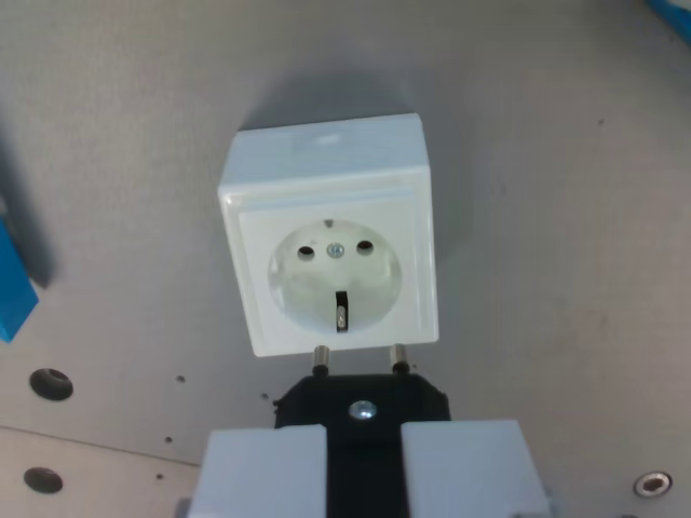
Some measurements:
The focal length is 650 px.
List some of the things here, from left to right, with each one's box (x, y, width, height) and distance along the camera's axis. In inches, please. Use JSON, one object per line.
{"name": "blue plastic object", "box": [0, 221, 38, 121], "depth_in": 9.1}
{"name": "white power socket", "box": [218, 114, 220, 242], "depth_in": 7.5}

